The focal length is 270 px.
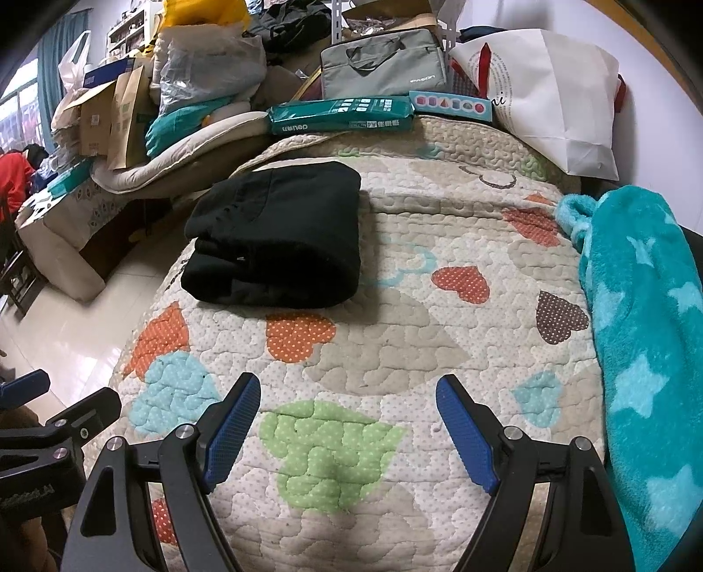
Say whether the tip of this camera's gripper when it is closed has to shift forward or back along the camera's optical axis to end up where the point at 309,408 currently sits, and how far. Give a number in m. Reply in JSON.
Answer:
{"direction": "forward", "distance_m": 0.054}

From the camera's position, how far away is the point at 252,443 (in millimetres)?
162

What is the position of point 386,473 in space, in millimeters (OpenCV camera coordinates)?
(24, 109, 149)

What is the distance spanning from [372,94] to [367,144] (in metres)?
0.243

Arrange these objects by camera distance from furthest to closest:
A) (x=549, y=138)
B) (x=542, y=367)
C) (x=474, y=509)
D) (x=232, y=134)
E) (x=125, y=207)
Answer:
(x=125, y=207) > (x=232, y=134) > (x=549, y=138) > (x=542, y=367) > (x=474, y=509)

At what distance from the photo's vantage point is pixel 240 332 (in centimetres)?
22.6

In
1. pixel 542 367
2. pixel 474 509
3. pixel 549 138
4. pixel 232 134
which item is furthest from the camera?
pixel 232 134

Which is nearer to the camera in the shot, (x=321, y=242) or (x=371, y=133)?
(x=321, y=242)

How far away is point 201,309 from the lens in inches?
9.59

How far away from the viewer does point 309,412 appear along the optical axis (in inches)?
7.11

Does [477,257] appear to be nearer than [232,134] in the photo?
Yes

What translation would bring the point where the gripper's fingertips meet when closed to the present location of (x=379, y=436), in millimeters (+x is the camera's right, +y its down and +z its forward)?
(20, 53, 39)

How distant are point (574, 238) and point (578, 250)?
0.060ft

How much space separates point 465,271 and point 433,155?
1.180 ft

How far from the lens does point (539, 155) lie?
0.429 meters

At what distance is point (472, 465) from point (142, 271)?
1.177 meters

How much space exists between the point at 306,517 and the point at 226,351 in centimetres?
14.7

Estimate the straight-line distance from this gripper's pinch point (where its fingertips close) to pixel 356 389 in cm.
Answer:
7.1

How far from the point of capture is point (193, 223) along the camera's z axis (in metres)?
0.227

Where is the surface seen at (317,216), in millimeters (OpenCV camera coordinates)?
(-27, -75, 224)

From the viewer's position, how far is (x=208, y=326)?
0.229 meters

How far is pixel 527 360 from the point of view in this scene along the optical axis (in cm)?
20.1

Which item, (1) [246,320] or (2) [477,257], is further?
(2) [477,257]

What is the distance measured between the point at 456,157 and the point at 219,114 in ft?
2.040

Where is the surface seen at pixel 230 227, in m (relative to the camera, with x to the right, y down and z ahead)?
(-0.103, -0.066, 0.214)

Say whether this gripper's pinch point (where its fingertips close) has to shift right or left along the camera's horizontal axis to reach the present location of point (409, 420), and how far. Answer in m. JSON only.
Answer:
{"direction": "right", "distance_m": 0.042}

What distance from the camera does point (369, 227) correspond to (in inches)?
12.98
